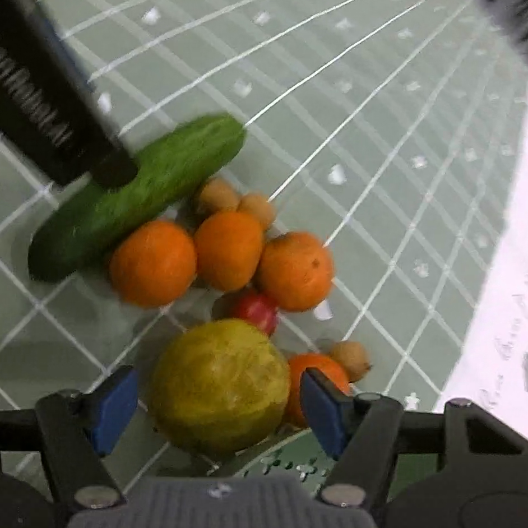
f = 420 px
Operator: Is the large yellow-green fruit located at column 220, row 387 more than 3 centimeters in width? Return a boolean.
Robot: True
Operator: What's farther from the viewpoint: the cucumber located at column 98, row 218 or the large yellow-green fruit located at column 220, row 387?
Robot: The cucumber.
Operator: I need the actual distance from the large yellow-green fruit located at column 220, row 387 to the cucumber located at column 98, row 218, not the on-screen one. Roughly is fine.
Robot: Approx. 10 centimeters.
